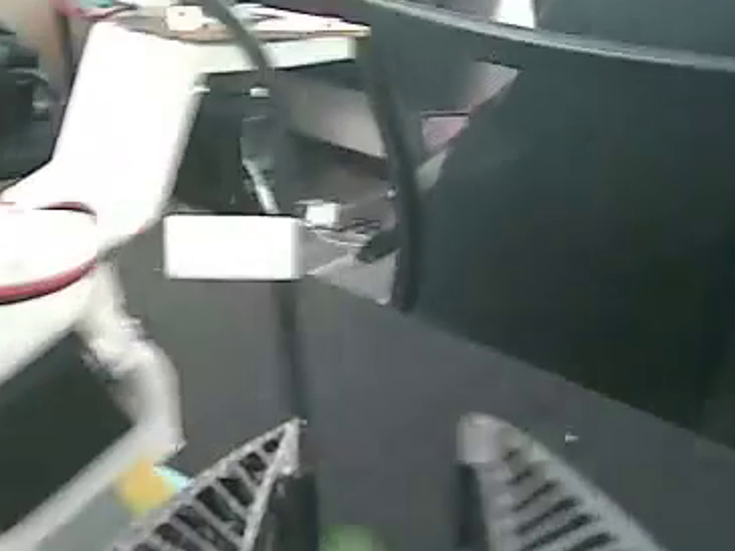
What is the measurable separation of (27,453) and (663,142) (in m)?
0.56

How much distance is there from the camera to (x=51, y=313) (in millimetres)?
145

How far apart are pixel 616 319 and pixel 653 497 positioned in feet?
0.88

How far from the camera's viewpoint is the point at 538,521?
9.9 cm

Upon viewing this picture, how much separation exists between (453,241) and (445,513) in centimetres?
34.6

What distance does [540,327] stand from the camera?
29.19 inches

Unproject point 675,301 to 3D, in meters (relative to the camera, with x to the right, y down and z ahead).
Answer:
(0.229, 0.020, 0.677)

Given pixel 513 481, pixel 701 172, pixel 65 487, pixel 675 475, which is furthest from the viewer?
pixel 701 172

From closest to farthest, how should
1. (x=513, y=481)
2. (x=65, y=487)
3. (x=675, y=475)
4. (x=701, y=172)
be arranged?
1. (x=513, y=481)
2. (x=65, y=487)
3. (x=675, y=475)
4. (x=701, y=172)

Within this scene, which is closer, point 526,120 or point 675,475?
point 675,475

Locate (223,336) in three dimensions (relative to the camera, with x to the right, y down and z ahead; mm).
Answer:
(-95, 40, 602)

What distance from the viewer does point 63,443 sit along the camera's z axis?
15.2cm

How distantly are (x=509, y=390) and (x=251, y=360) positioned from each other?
0.533 ft

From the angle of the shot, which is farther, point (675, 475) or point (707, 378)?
point (707, 378)

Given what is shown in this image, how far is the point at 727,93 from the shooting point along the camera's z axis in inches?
23.22

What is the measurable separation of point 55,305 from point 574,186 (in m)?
0.57

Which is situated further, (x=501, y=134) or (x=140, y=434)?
(x=501, y=134)

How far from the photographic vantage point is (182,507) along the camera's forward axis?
0.10 m

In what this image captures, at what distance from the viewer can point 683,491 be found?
45.8 cm

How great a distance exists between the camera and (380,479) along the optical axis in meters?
0.47

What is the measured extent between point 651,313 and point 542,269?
0.09 metres

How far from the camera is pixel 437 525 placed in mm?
443

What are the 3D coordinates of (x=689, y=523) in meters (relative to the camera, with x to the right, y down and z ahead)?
(0.155, 0.120, 0.439)
